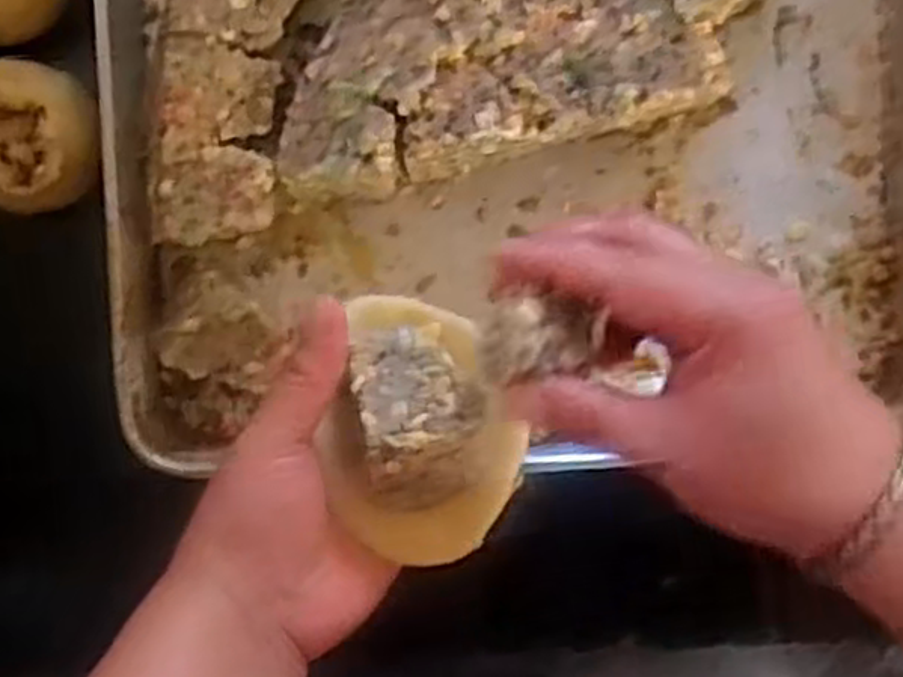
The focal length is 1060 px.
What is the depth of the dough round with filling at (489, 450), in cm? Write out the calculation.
Edge pixels: (414, 298), (414, 569)
Actual span ~ 10.6 cm
Apparent span = 569 - 298 = 271 px
Depth = focal length * actual span / apparent span = 1060 * 10.6 / 271 = 41.5 cm
